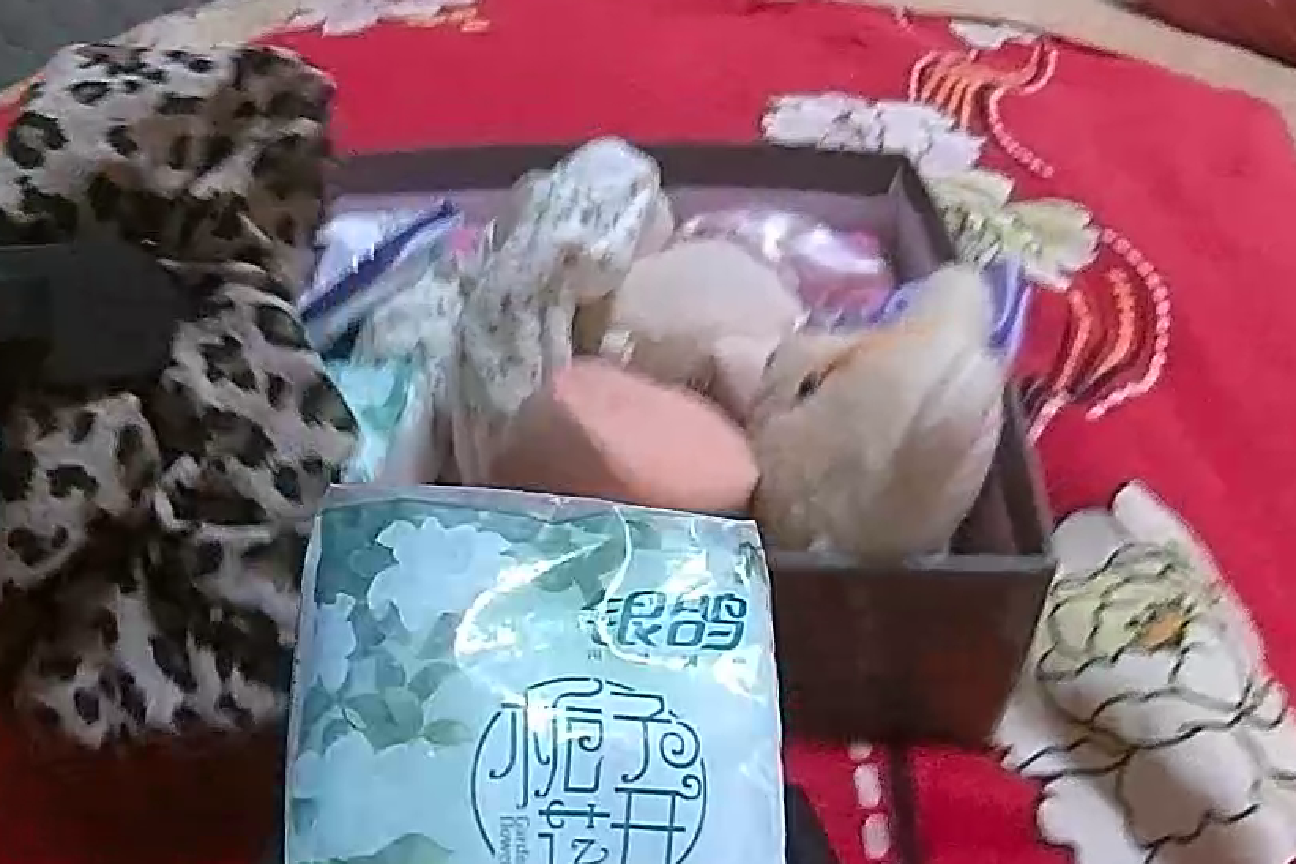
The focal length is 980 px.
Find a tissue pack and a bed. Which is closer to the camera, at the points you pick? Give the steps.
Tissue pack: pixel (536, 863), depth: about 9.2 cm
Bed: pixel (1287, 579), depth: about 18.2 cm
Comparison: 9.2 < 18.2
Answer: tissue pack
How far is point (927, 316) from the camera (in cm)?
16.5
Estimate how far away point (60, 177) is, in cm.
11.3
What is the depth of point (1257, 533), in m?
0.19
